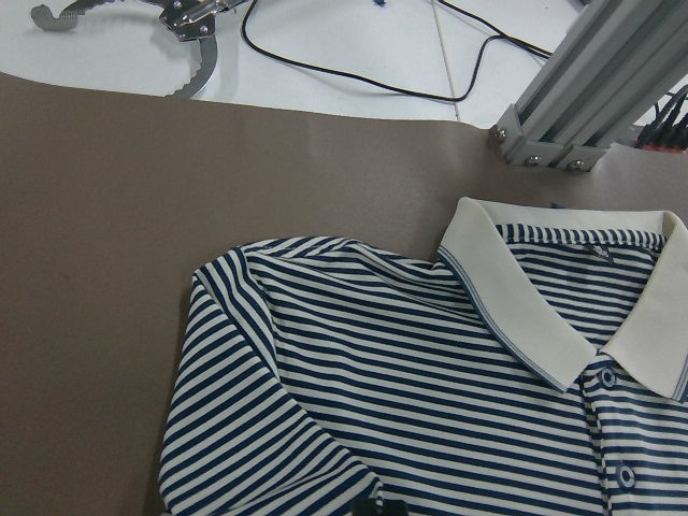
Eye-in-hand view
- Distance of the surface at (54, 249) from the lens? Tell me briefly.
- Measured from the camera, the surface at (54, 249) is 0.238m away.
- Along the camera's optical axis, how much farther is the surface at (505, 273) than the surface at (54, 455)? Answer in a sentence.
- Subtracting the depth of the surface at (54, 455) from that of the surface at (505, 273) gives 0.075m.
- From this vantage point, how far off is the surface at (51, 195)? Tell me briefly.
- The scene depth at the surface at (51, 195) is 0.250m.
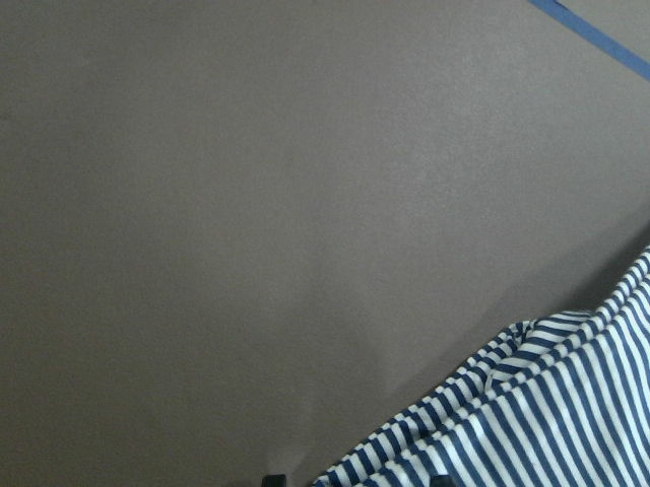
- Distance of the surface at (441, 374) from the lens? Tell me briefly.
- Measured from the camera, the surface at (441, 374) is 0.186m away.
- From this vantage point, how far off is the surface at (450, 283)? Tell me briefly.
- The scene depth at the surface at (450, 283) is 0.193m.
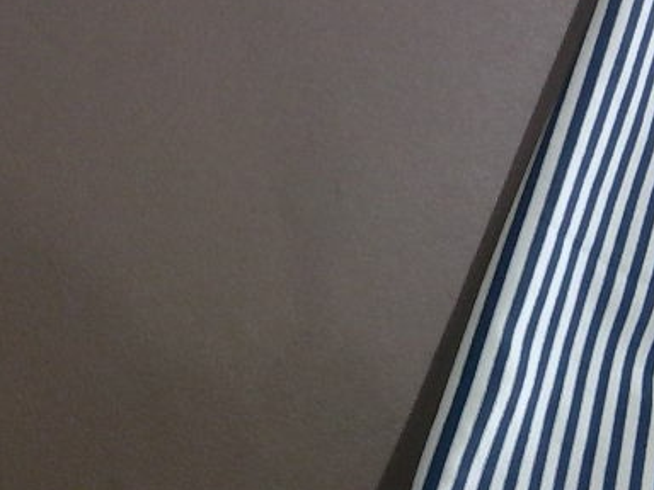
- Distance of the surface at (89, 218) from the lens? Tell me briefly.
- Measured from the camera, the surface at (89, 218) is 0.169m away.
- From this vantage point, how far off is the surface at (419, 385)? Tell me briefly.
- The scene depth at the surface at (419, 385) is 0.182m.
